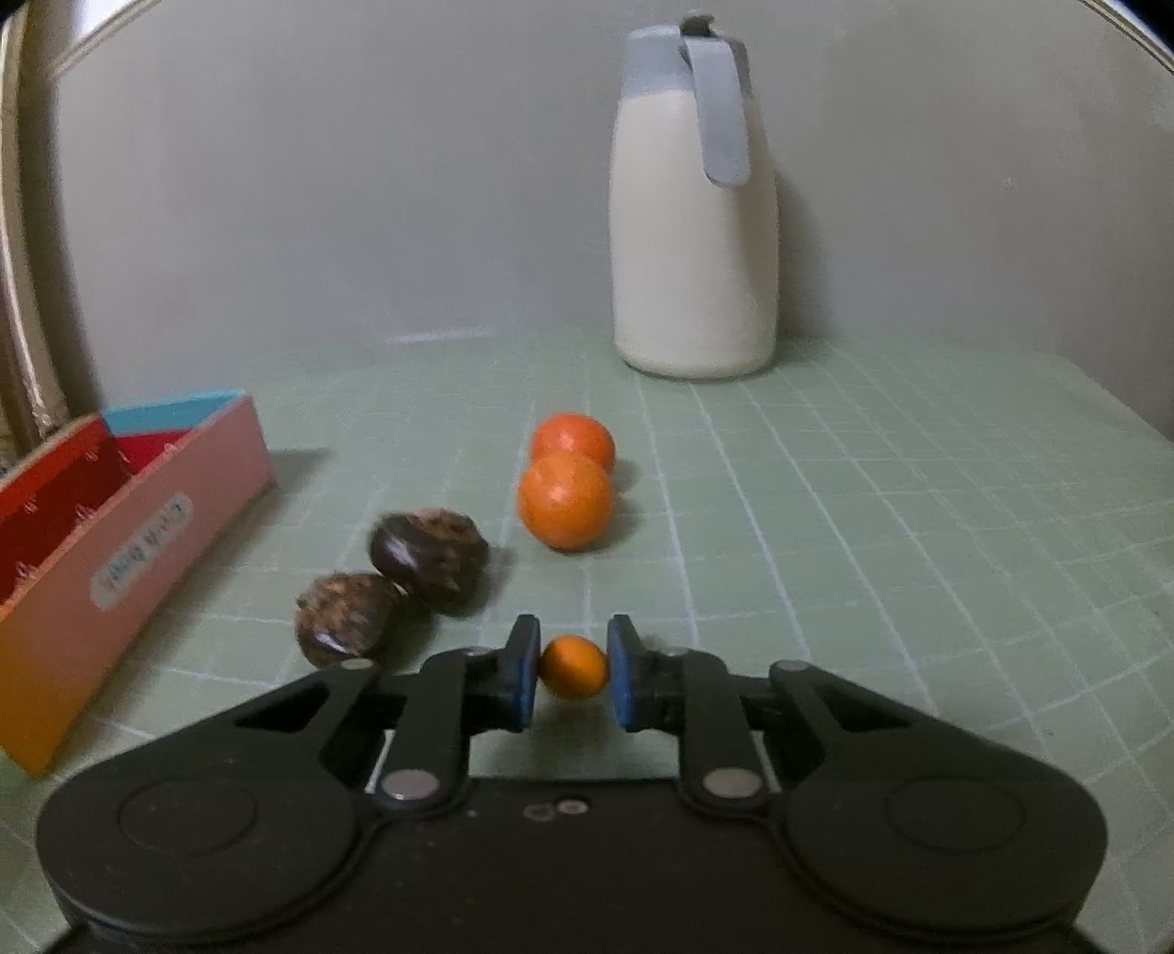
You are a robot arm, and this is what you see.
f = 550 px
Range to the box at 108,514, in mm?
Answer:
174 millimetres
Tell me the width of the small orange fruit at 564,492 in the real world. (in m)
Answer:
0.039 metres
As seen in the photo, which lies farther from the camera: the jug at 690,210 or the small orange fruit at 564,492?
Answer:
The jug
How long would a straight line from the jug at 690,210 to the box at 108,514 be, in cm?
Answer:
37.9 centimetres
